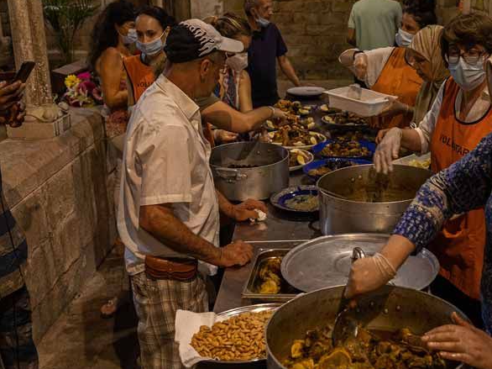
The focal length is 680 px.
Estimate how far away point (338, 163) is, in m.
3.90
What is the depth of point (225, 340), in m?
2.10
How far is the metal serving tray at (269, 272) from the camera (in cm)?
248.0
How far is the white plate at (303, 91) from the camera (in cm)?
634.0
